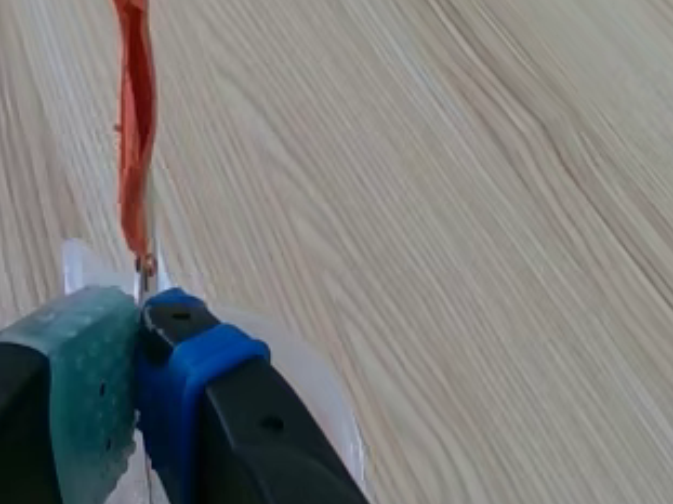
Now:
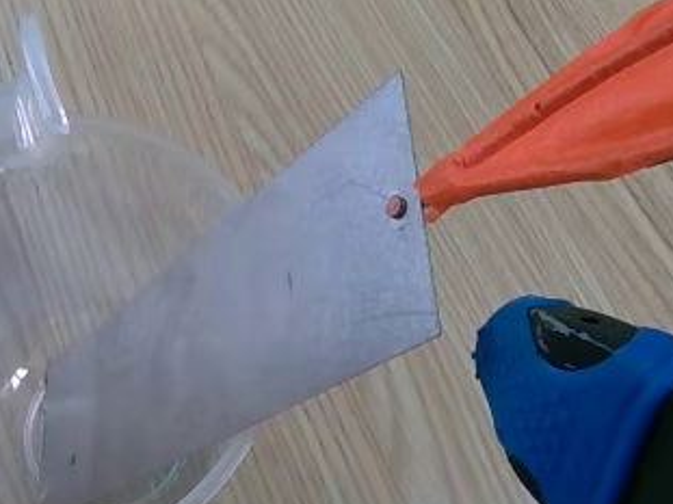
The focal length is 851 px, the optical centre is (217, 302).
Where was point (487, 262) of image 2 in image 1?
[555, 398]
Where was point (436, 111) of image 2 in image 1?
[500, 260]
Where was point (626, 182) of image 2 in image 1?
out of view
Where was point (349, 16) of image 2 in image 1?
[417, 179]
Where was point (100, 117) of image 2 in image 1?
[202, 279]
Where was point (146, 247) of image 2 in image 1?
hidden
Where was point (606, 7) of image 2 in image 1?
[653, 157]
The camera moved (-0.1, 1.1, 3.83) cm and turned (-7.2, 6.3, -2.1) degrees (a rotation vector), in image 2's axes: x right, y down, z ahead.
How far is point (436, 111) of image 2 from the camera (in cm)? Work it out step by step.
In image 1: (500, 260)
Lens distortion: small
Corrected for the turn = (500, 260) rotated by (7.2, -6.3, 2.1) degrees = (406, 163)
Shift in y = 163 - 111 = 52 px
Pixels from centre = 163 - 302 = -139 px
Depth = (focal length × move down - pixels from centre × move ahead) / shift = (851 × 1.1 - (-139) × 3.83) / 52 = (936.1 - (-532.37)) / 52 = 1468.47 / 52 = 28.2 cm
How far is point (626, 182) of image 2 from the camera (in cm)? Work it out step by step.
In image 1: out of view, so can't triangulate
Depth by eye ≈ 26.8 cm
